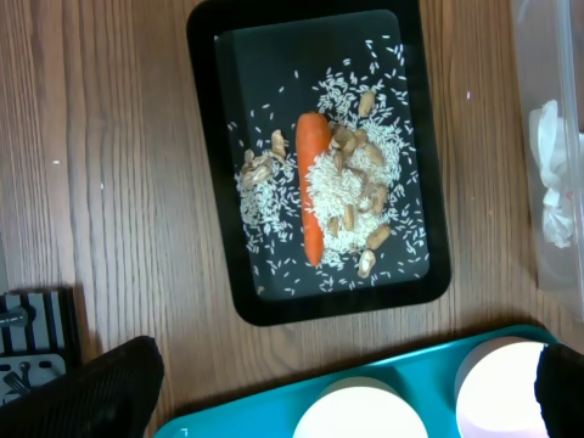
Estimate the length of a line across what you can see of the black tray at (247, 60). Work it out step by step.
Physical span ~ 20.0 cm
Edge pixels: (211, 166), (431, 138)
Span in the image = sqrt((431 - 211)**2 + (166 - 138)**2) = 222 px
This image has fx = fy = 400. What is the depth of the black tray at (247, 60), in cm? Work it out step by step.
Depth = focal length * physical span / span in the image = 400 * 20.0 / 222 = 36.0 cm
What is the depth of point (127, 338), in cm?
37.3
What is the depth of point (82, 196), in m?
0.360
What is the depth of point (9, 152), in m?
0.354
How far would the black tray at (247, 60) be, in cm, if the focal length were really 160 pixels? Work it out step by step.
Depth = focal length * physical span / span in the image = 160 * 20.0 / 222 = 14.4 cm
